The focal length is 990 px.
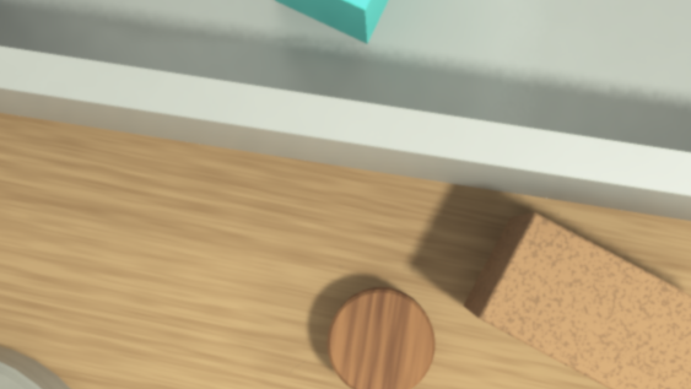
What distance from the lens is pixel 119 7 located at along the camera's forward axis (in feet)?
1.477

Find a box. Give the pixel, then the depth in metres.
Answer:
[614,323], 0.367 metres

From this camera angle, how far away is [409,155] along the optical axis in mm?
338

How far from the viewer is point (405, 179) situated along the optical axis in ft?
1.459

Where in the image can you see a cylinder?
(381, 342)

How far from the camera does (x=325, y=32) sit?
446mm

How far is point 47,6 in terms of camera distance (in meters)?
0.451

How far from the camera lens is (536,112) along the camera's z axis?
0.441m

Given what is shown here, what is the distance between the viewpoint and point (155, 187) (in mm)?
449
